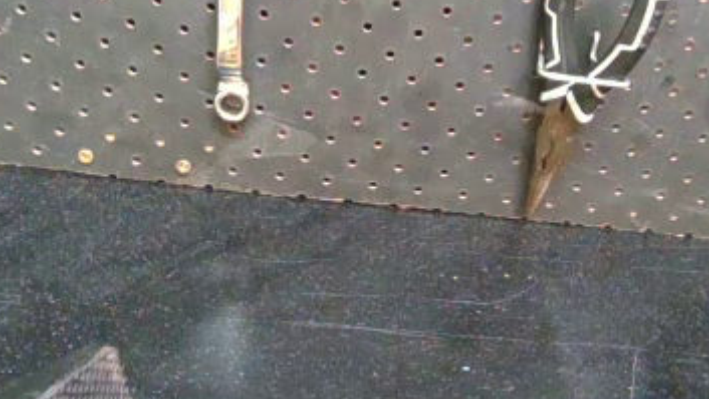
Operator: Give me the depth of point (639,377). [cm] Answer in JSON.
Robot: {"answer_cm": 29}
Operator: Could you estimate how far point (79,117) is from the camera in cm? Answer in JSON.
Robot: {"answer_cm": 36}
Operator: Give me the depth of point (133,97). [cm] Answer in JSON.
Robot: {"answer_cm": 35}
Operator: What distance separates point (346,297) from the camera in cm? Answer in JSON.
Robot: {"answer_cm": 32}
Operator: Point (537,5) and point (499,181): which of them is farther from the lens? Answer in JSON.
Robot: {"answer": "point (499,181)"}
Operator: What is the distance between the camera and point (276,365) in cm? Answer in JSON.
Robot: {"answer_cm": 28}
